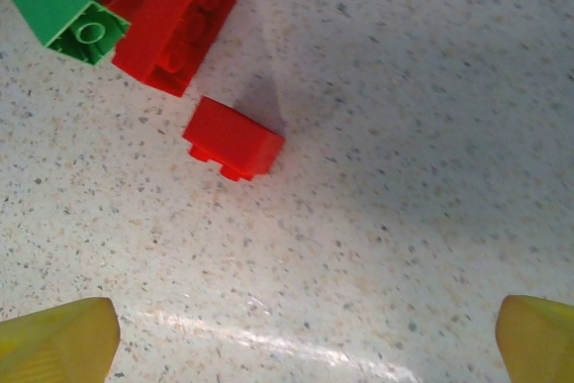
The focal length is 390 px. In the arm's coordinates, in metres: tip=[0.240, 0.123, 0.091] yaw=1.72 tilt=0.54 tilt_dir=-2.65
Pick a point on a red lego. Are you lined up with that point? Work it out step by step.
Red lego: at (227, 139)
Where the gripper would land: (341, 258)
Offset right in the image ~ -0.040 m
Offset up in the image ~ 0.050 m
Image right, in the arm's axes = (cos(yaw), sin(yaw)) = (cos(1.72), sin(1.72)) = (-0.149, 0.989)
Image up, in the arm's axes = (-sin(yaw), cos(yaw)) = (-0.989, -0.149)
Move = offset right * image right + offset up * image up = -0.040 * (-0.149, 0.989) + 0.050 * (-0.989, -0.149) = (-0.043, -0.047) m
Goal = tip + move = (0.240, 0.123) + (-0.043, -0.047) = (0.197, 0.076) m
Distance to move = sqrt((-0.043)**2 + (-0.047)**2) = 0.064 m
Lined up (within 0.02 m)? 0.064 >= 0.02, so no
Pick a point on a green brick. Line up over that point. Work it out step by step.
Green brick: at (59, 10)
Where the gripper would land: (341, 258)
Offset right in the image ~ -0.117 m
Offset up in the image ~ 0.111 m
Image right, in the arm's axes = (cos(yaw), sin(yaw)) = (cos(1.72), sin(1.72)) = (-0.149, 0.989)
Image up, in the arm's axes = (-sin(yaw), cos(yaw)) = (-0.989, -0.149)
Move = offset right * image right + offset up * image up = -0.117 * (-0.149, 0.989) + 0.111 * (-0.989, -0.149) = (-0.092, -0.132) m
Goal = tip + move = (0.240, 0.123) + (-0.092, -0.132) = (0.148, -0.009) m
Distance to move = sqrt((-0.092)**2 + (-0.132)**2) = 0.161 m
Lined up before the move (within 0.02 m)? 0.161 >= 0.02, so no
